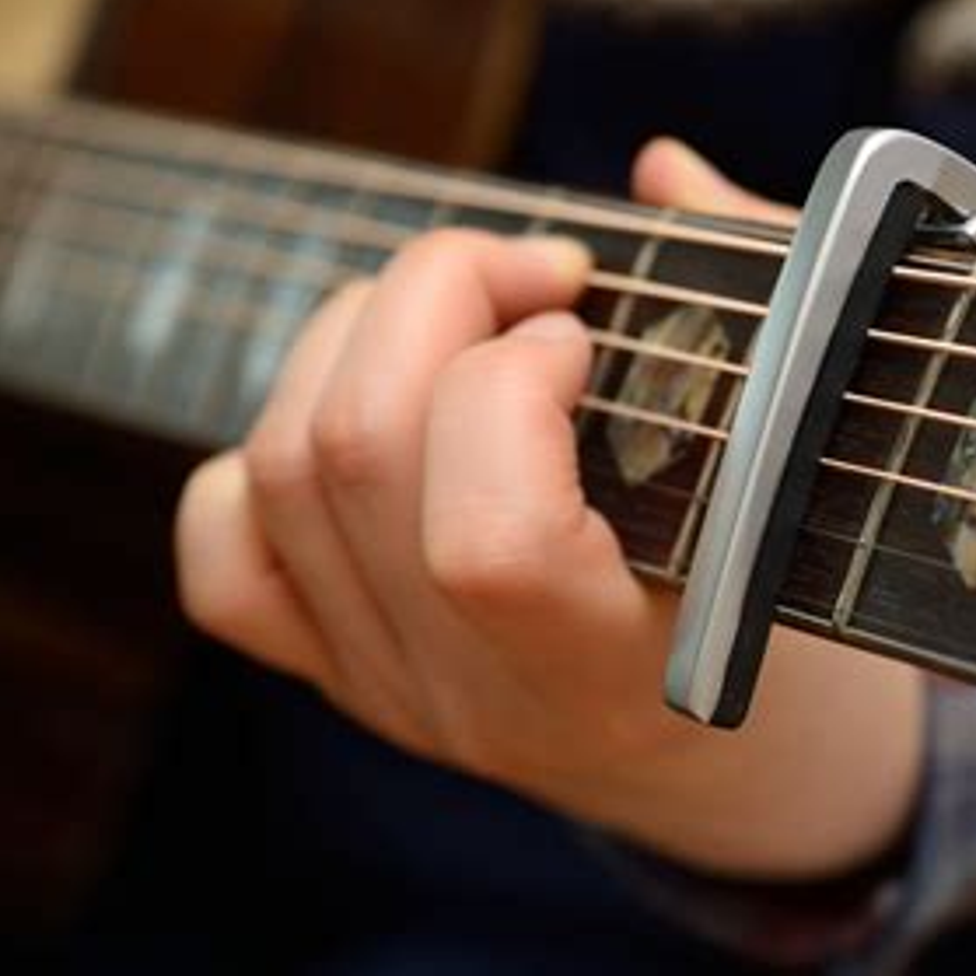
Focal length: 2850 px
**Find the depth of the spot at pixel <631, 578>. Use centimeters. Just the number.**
34.8

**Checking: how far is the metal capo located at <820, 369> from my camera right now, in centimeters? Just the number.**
31.5

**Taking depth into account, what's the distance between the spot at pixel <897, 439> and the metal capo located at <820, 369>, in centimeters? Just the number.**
1.2

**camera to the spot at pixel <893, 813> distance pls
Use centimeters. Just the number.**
42.7

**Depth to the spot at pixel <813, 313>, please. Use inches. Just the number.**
12.3

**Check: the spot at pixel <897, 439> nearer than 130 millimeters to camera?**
no

